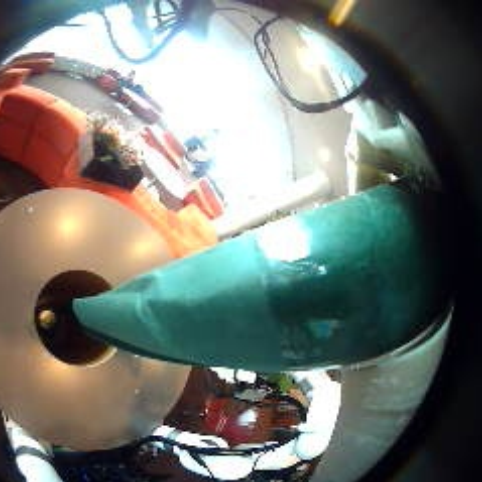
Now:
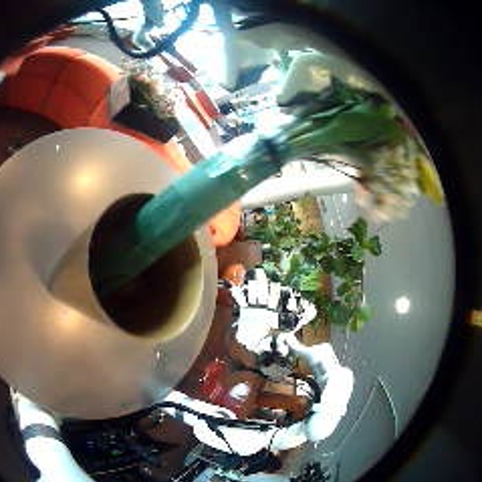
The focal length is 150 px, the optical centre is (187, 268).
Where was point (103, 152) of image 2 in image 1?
[70, 210]
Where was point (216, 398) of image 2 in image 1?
[223, 428]
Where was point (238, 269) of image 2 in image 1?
hidden
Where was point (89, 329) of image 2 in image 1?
[67, 368]
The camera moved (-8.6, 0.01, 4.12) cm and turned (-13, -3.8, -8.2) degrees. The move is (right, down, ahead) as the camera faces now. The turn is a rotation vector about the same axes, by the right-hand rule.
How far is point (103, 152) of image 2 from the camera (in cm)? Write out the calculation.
In image 1: (70, 210)
Lens distortion: too large to triangulate
Estimated depth ≈ 32.5 cm
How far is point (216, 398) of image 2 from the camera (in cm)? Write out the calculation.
In image 1: (223, 428)
Lens distortion: too large to triangulate
Estimated depth ≈ 126.6 cm
